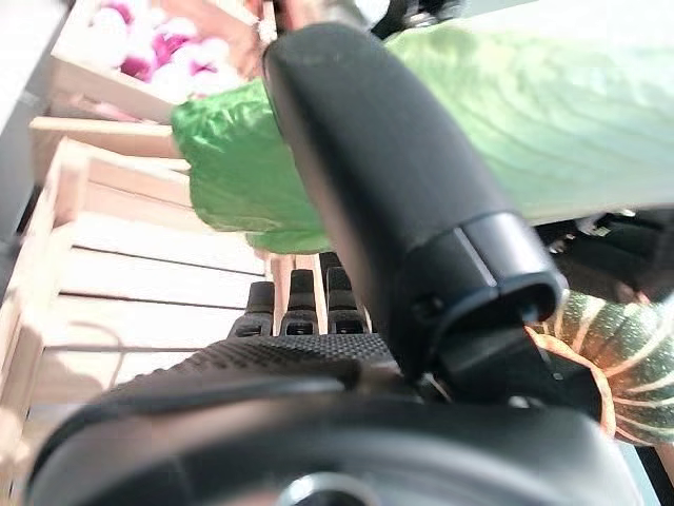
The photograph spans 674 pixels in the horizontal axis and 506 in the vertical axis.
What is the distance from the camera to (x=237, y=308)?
549 mm

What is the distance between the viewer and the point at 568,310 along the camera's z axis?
1.399ft

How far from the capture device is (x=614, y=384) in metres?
0.38

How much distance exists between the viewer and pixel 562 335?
0.42 meters

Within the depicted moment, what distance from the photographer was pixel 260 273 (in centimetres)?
61.1

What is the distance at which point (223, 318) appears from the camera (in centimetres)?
52.7
